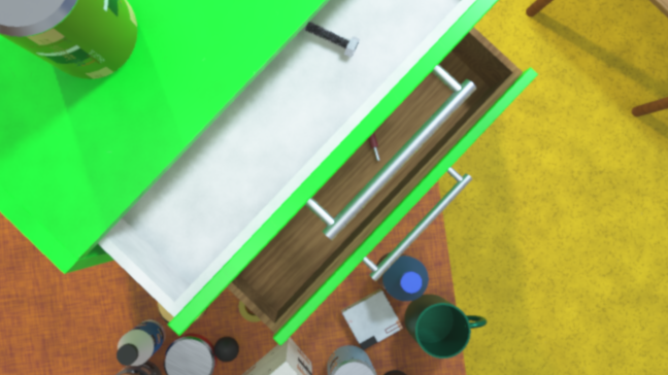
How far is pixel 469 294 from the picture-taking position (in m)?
1.767

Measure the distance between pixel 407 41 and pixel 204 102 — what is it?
0.219 metres

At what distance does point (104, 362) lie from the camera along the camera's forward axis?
1.105 meters

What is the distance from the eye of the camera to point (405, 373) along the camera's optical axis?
1.129 metres

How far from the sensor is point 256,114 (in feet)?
1.925

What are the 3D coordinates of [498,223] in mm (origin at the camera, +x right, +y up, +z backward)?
(428, -93, -1776)

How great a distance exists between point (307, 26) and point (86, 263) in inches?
10.70

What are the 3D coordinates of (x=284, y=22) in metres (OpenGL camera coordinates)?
(-0.035, 0.115, -0.461)

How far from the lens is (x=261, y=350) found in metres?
1.118

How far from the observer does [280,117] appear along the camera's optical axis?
0.588m

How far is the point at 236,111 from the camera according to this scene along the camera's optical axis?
586 millimetres

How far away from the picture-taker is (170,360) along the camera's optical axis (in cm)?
107.6

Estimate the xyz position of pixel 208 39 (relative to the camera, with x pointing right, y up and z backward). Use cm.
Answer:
(-8.7, 10.3, -45.8)

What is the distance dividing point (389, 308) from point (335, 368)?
0.144m

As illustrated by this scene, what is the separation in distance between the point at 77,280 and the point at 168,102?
758mm

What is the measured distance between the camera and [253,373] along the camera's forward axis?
1.045 meters
